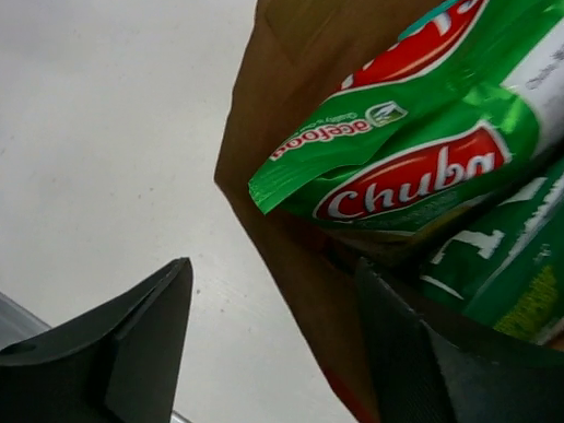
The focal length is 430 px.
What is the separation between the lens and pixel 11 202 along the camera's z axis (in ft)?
1.680

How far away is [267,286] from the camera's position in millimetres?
407

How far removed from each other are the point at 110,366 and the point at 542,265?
0.164 meters

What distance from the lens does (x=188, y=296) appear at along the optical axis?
0.467 feet

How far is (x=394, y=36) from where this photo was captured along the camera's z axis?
0.679 ft

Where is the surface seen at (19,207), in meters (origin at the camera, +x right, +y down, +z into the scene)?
(-0.316, -0.005, 0.508)

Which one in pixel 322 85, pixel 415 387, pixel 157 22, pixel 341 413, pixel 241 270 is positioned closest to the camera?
pixel 415 387

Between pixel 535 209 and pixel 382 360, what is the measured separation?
98 millimetres

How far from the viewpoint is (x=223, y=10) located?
46.4cm

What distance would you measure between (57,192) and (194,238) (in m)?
0.188

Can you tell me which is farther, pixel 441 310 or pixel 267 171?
pixel 267 171

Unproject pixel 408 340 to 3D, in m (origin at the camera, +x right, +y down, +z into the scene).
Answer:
(0.027, 0.028, 0.093)

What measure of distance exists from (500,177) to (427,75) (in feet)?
0.157

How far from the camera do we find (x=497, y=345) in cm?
8.0

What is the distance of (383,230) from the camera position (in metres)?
0.177

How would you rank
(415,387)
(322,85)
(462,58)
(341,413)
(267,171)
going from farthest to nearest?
(341,413), (322,85), (462,58), (267,171), (415,387)

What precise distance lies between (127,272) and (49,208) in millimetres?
134

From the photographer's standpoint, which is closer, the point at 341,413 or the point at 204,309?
the point at 341,413

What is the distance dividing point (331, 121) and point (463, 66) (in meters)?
0.054

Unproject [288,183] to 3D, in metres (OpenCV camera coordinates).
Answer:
(0.002, -0.009, 0.139)

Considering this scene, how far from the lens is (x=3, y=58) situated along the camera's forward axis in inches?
21.63

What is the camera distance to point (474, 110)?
15.1 centimetres

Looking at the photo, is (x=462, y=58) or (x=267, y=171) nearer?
(x=267, y=171)
